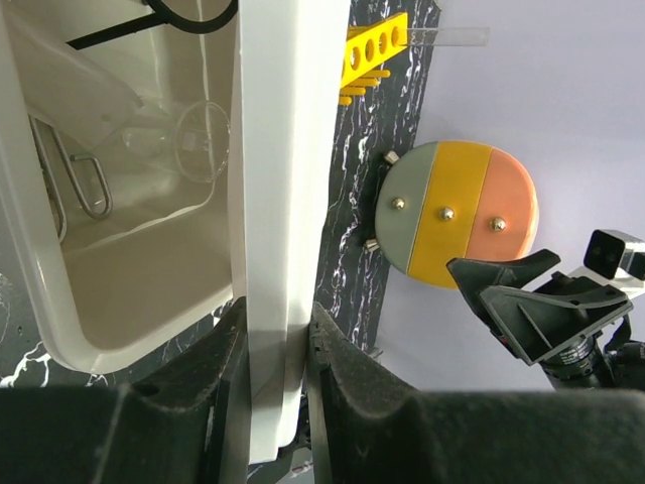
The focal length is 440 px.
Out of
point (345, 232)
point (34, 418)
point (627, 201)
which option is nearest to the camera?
point (34, 418)

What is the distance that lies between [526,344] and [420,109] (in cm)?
59.9

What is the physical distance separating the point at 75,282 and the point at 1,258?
0.051 m

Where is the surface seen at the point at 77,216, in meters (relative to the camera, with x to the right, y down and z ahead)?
(-0.179, -0.019, 0.302)

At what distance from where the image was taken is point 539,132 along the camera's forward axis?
2.717ft

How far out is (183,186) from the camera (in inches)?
14.71

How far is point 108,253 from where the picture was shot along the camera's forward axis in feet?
0.913

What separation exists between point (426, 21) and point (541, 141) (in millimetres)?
303

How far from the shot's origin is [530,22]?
2.702ft

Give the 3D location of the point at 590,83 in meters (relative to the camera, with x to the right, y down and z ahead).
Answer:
(0.459, -0.274, 0.787)

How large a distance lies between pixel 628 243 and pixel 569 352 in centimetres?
11.4

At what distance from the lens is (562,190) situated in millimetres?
817

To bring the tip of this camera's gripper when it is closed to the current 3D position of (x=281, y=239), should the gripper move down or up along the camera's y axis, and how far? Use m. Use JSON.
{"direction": "up", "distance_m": 0.020}

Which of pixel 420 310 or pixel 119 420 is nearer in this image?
pixel 119 420

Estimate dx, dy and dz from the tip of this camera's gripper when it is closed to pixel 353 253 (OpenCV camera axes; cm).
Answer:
(6.6, 0.1, 60.5)

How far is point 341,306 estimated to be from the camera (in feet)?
2.504

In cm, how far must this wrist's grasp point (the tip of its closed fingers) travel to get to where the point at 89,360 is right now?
9.4

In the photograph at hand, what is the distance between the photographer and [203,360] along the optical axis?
0.083m

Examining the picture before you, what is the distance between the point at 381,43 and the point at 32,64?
14.20 inches

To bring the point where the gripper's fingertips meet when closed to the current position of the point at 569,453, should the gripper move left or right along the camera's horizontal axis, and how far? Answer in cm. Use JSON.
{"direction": "right", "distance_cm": 3.3}

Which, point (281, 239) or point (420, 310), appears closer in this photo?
point (281, 239)

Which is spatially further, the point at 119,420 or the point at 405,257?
the point at 405,257

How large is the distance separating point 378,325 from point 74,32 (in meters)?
0.831

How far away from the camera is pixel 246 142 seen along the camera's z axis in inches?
3.11

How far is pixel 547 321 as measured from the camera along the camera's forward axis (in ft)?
1.306

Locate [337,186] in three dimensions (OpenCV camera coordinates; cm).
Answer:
(2.0, -8.2, 64.9)

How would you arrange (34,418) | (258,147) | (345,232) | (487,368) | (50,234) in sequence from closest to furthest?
(34,418) → (258,147) → (50,234) → (345,232) → (487,368)
